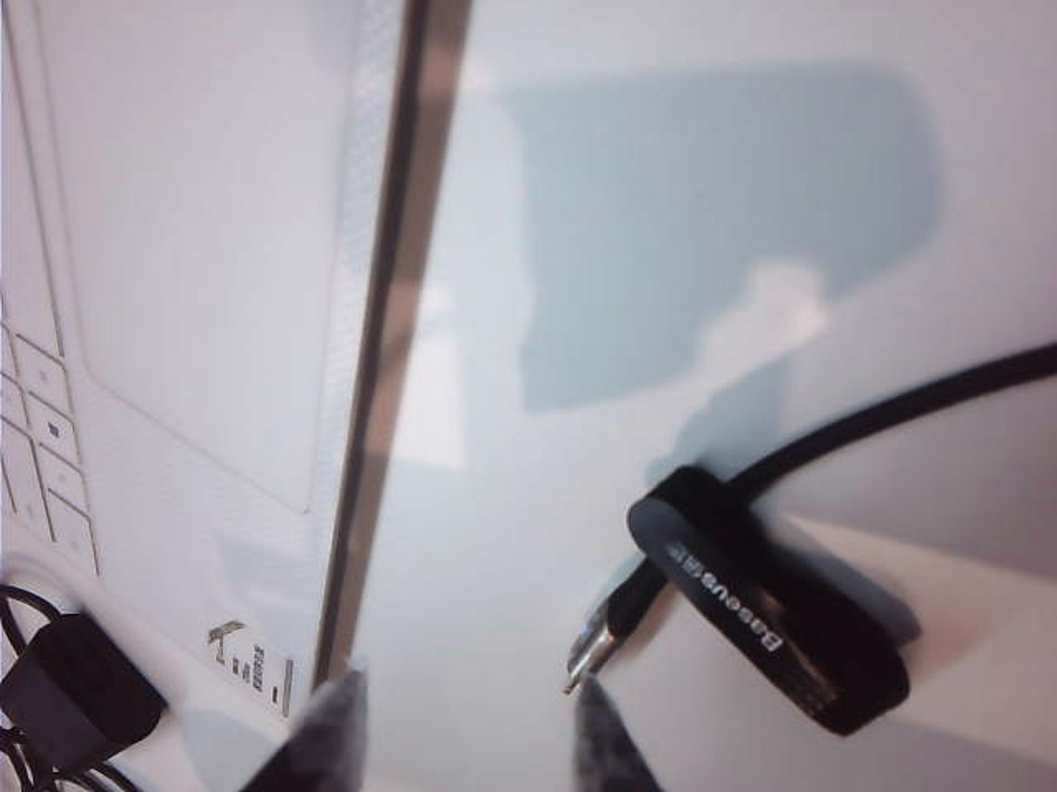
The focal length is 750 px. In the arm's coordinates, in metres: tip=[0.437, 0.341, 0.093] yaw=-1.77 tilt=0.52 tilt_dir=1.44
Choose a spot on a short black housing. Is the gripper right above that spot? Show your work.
Short black housing: pixel (597, 641)
Spot straight below the gripper: (625, 483)
Gap right in the picture ≈ 0.001 m
Gap up in the picture ≈ -0.029 m
Picture right, in the arm's axes = (cos(yaw), sin(yaw)) = (cos(-1.77), sin(-1.77)) = (-0.198, -0.980)
Picture up, in the arm's axes = (-sin(yaw), cos(yaw)) = (0.980, -0.198)
Move = gap right · picture right + gap up · picture up = 0.001 · (-0.198, -0.980) + (-0.029) · (0.980, -0.198) = (-0.029, 0.005) m
Target = tip + move = (0.437, 0.341) + (-0.029, 0.005) = (0.408, 0.346) m
Length of the move = √((-0.029)² + 0.005²) = 0.029 m
Lined up (within 0.02 m)? 0.029 ≥ 0.02, so no
